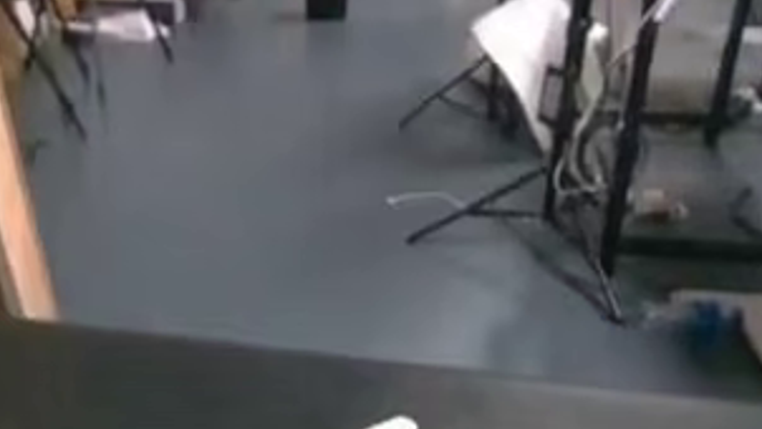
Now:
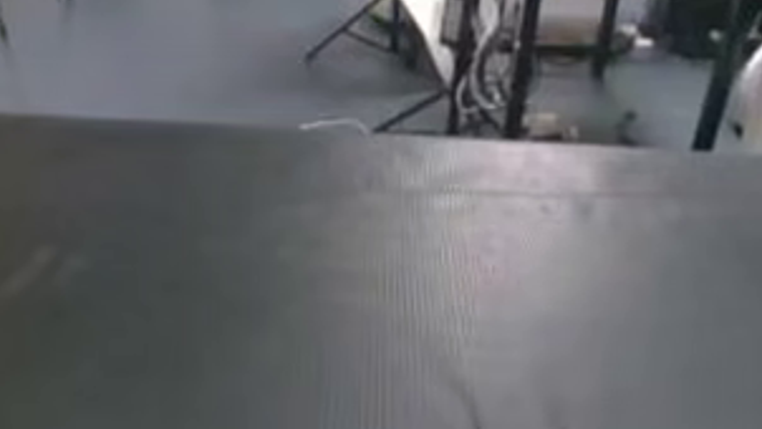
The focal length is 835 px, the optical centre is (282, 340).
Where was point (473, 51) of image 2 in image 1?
[573, 129]
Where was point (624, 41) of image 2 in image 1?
[741, 105]
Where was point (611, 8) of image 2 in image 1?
[727, 73]
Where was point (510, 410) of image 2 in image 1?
out of view
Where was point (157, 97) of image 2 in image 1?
[248, 165]
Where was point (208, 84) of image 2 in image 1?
[299, 151]
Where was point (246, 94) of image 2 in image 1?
[337, 163]
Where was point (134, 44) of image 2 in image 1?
[229, 108]
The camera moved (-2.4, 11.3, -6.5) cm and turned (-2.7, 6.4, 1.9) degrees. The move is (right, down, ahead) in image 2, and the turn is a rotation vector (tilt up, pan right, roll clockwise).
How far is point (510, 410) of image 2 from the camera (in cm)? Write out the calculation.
Same point in image 1: out of view, so can't triangulate
Depth ~ 28.5 cm
